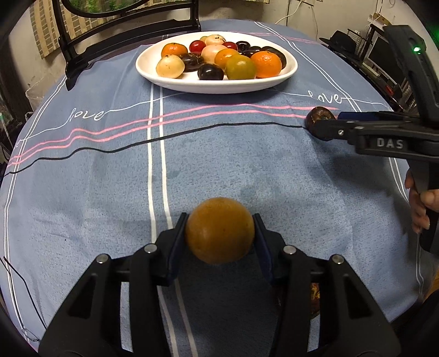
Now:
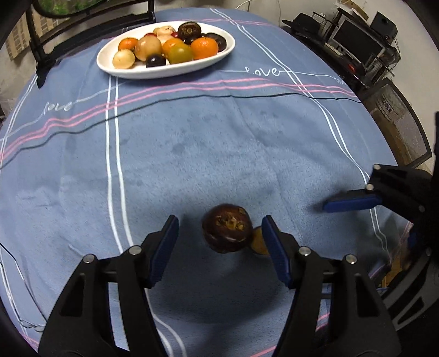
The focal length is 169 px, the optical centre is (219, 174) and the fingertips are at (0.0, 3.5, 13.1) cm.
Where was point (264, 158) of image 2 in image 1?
[342, 209]
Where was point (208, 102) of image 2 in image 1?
[278, 132]
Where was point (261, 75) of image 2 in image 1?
[325, 101]
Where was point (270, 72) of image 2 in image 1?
[333, 99]
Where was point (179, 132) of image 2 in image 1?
[248, 170]
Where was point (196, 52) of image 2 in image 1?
[258, 68]
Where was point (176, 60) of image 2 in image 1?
[236, 75]
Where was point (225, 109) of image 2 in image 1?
[297, 143]
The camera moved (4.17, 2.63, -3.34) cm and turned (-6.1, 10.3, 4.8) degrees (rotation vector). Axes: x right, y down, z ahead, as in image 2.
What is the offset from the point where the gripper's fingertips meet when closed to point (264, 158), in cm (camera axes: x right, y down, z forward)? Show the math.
Same point in image 1: (342, 209)
Lens distortion: too large to triangulate
Depth ≈ 17.9 cm
Right of the camera ≈ 5.0 cm
Down from the camera ≈ -1.7 cm
Offset = (right, down, depth) - fingertips = (5.0, -1.7, 17.9) - (0.0, 3.5, 13.1) = (5.0, -5.2, 4.8) cm
Between the fingers? no
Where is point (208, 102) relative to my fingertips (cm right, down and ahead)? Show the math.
Same point in image 1: (278, 132)
Lens distortion: too large to triangulate
Depth ≈ 20.2 cm
Right of the camera ≈ -1.4 cm
Down from the camera ≈ -9.2 cm
Offset = (right, down, depth) - fingertips = (-1.4, -9.2, 20.2) - (0.0, 3.5, 13.1) = (-1.4, -12.7, 7.1) cm
Between the fingers? no
